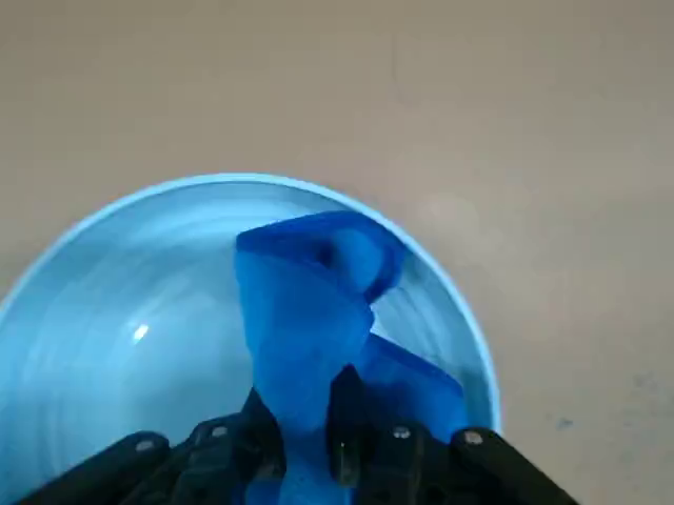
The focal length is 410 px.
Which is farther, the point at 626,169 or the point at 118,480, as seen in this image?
the point at 626,169

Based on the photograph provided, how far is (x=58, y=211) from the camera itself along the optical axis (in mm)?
172

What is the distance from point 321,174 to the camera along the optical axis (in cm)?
17.7

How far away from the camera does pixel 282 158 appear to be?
17.7 centimetres

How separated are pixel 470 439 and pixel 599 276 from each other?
12.7cm

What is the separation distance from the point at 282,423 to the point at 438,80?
0.15 meters

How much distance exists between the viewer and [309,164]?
0.18 metres

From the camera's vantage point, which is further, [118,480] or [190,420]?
[190,420]

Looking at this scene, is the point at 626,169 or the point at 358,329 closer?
the point at 358,329

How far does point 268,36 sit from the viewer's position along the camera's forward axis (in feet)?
0.58

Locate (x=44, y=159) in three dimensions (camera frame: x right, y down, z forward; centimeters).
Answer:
(-12.6, -4.2, 17.2)

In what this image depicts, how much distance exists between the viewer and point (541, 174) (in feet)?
0.60

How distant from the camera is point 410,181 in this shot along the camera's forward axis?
179mm

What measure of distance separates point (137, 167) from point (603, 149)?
20.7cm

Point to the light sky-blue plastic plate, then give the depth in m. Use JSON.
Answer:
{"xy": [116, 316], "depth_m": 0.166}

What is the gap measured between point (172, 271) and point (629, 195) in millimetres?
205

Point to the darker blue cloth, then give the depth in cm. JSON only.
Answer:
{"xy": [305, 316], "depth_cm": 12.6}

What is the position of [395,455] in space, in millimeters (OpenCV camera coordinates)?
(12, 45, 91)

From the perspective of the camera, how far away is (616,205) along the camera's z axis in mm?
184
